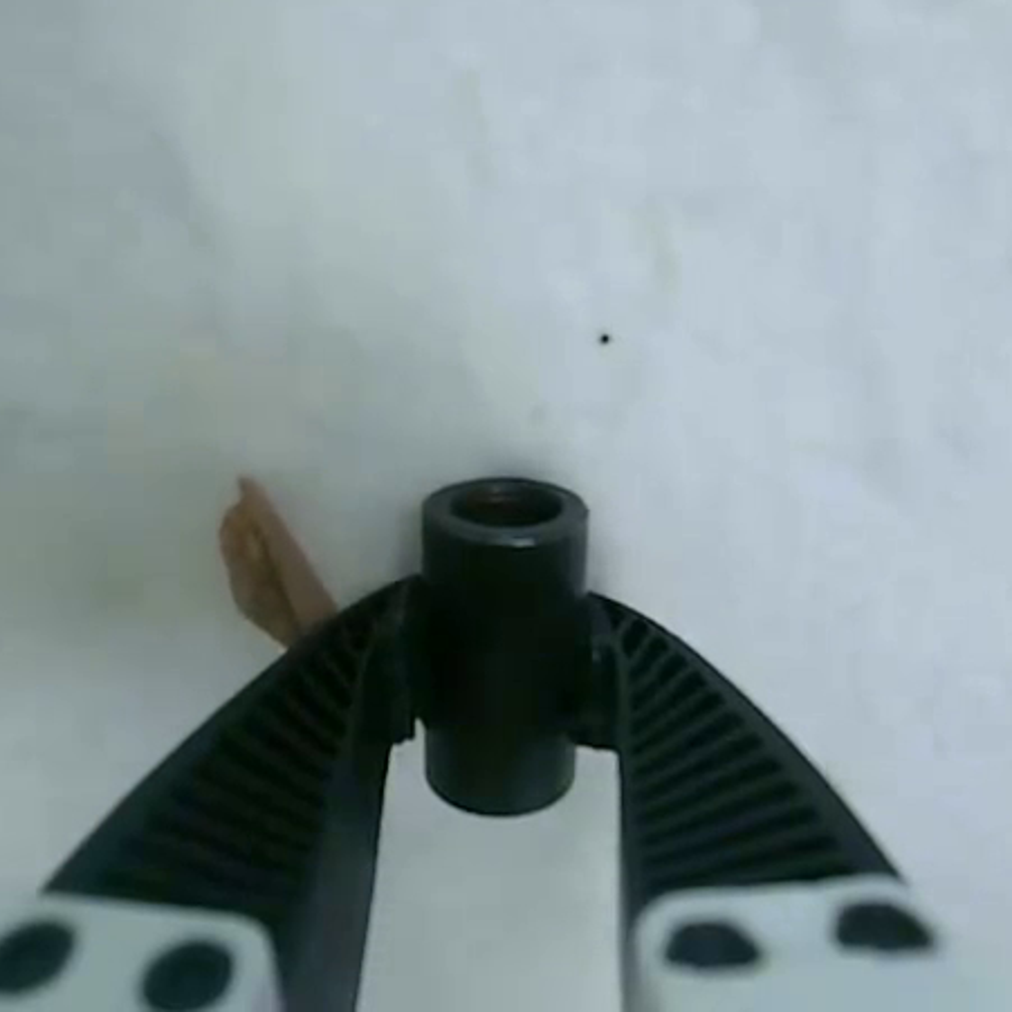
Query: Let's figure out how wide the black sleeve at <503, 606> is. [cm] Tell me briefly.
Result: Best guess: 1.7 centimetres.
